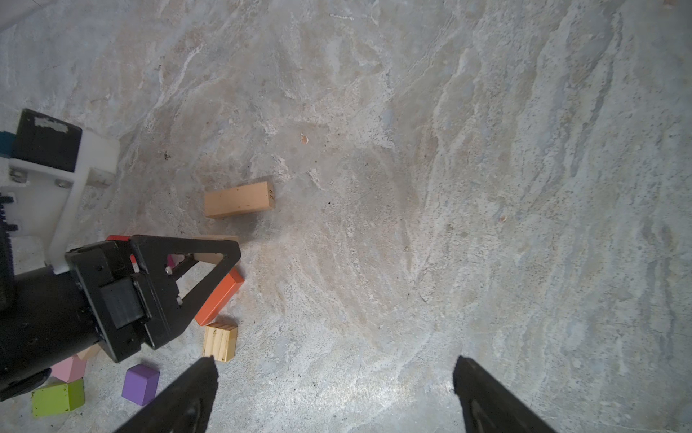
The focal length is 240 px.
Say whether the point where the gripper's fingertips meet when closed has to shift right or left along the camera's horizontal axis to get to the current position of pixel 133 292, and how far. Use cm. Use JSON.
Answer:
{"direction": "left", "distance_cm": 12.1}

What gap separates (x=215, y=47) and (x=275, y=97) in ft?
0.34

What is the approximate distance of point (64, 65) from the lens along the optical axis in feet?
1.13

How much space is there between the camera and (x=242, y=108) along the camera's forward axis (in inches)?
10.91

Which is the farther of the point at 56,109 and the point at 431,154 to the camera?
the point at 56,109

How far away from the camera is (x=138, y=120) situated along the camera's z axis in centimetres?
30.9

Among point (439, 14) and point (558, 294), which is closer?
point (558, 294)

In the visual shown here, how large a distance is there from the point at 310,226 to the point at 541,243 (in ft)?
0.67

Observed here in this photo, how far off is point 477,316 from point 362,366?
4.39 inches

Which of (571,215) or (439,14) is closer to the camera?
(571,215)

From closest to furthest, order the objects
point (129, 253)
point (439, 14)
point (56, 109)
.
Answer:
point (129, 253)
point (439, 14)
point (56, 109)

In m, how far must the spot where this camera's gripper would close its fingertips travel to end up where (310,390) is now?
0.17

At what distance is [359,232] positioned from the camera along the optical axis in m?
0.24

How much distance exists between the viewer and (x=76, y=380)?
0.955 feet

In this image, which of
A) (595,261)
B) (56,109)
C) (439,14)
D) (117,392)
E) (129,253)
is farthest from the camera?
(56,109)

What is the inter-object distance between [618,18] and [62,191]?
430 millimetres

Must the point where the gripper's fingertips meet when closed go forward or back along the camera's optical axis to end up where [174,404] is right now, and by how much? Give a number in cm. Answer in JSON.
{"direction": "back", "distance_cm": 2.3}

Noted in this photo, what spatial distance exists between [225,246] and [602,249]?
0.31m

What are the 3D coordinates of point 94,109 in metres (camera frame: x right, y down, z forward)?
(-0.320, -0.156, 0.326)

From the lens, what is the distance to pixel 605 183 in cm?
19.8

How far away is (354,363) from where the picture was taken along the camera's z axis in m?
0.23

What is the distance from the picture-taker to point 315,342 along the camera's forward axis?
24.1 centimetres

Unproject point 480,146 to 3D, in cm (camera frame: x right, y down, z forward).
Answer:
(13.3, -7.3, 22.0)

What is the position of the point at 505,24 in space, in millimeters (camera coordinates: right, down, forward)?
(157, -178, 222)

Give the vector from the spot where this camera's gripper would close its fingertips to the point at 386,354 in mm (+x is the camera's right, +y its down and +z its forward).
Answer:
(50, 55, 131)

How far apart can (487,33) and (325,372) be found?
33.5 cm

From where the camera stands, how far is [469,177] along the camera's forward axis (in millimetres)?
220
